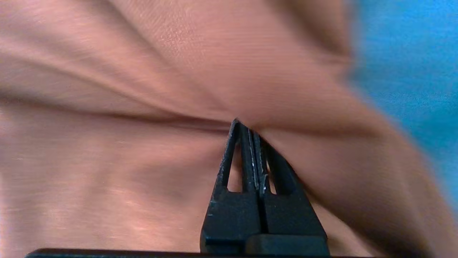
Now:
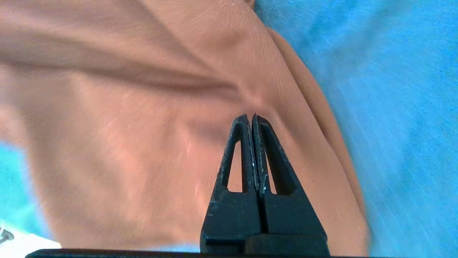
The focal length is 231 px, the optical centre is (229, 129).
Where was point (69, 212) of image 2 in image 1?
out of view
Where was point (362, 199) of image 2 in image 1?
out of view
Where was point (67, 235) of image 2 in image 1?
out of view
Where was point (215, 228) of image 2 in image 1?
on the gripper
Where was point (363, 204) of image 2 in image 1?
out of view
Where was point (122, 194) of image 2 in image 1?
out of view
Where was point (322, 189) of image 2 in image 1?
out of view
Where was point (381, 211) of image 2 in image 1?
out of view
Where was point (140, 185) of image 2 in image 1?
out of view
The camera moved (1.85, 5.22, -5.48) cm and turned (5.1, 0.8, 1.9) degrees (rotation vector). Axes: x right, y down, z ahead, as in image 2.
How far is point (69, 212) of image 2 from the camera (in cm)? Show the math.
Match in image 1: out of view, so can't triangulate
Estimated depth: about 18.0 cm
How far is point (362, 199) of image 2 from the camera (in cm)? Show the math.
Match in image 1: out of view, so can't triangulate
Estimated depth: about 14.4 cm
